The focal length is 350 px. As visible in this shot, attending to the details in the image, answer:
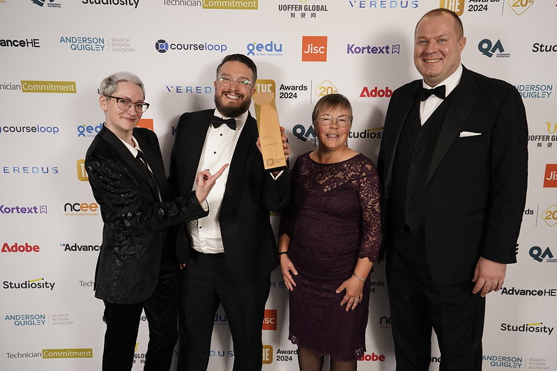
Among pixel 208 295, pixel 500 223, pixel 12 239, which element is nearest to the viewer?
pixel 500 223

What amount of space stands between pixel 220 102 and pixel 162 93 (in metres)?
0.55

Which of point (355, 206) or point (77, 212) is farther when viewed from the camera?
point (77, 212)

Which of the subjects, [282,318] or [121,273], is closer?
[121,273]

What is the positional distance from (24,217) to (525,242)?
3.19 meters

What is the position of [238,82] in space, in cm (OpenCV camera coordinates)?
(-20, -52, 175)

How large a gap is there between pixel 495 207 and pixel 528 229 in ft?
2.99

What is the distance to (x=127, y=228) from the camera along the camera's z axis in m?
1.58

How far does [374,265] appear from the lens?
2258 mm

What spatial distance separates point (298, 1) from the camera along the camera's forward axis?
2010 mm

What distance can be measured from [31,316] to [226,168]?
1.78 metres

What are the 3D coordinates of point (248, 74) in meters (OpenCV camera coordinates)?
(-0.15, -0.57, 1.77)

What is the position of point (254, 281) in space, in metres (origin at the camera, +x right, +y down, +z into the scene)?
(-0.12, 0.50, 1.81)

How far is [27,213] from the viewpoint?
2205 millimetres

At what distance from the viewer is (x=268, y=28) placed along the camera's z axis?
80.5 inches

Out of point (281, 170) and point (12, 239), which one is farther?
point (12, 239)

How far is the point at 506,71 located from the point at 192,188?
1.94 metres

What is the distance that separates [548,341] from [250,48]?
2.67 m

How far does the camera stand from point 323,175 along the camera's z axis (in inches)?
68.9

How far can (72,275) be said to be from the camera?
2.28 metres

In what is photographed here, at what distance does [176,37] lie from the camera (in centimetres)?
205

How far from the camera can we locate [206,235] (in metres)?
1.79

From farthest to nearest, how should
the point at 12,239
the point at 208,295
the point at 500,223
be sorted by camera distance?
the point at 12,239, the point at 208,295, the point at 500,223
